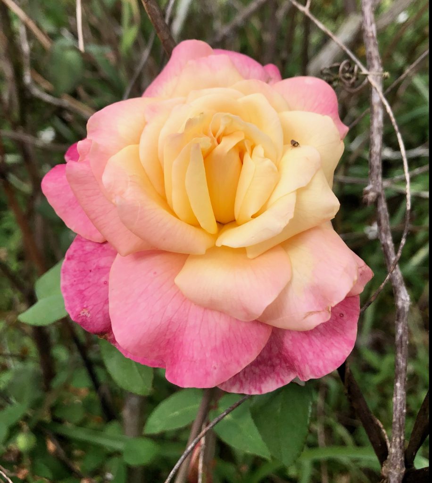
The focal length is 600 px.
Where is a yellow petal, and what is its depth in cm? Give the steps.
Position in the image: (200, 191)
Opposite edges: (192, 145), (208, 232)
Size in the image = √((208 - 192)² + (232 - 145)²) = 88 px
True size ≈ 2.5 cm
Distance = focal length × true size / size in the image = 600 × 2.5 / 88 = 17.0 cm
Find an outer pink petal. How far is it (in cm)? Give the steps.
Position in the image: (177, 324)
Opposite edges: (110, 275), (241, 369)
Size in the image = √((241 - 110)² + (369 - 275)²) = 161 px
True size ≈ 4.5 cm
Distance = focal length × true size / size in the image = 600 × 4.5 / 161 = 16.8 cm
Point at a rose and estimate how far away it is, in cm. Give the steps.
Position in the image: (213, 226)
Opposite edges: (175, 50), (252, 390)
Size in the image = √((252 - 175)² + (390 - 50)²) = 349 px
True size ≈ 10.1 cm
Distance = focal length × true size / size in the image = 600 × 10.1 / 349 = 17.4 cm
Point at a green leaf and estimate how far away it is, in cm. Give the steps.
Position in the image: (90, 436)
Opposite edges: (46, 425), (124, 444)
Size in the image = √((124 - 46)² + (444 - 425)²) = 80 px
True size ≈ 3.8 cm
Distance = focal length × true size / size in the image = 600 × 3.8 / 80 = 28.5 cm
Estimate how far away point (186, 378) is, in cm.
16.4
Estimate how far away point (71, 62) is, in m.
0.296
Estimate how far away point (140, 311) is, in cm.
16.8
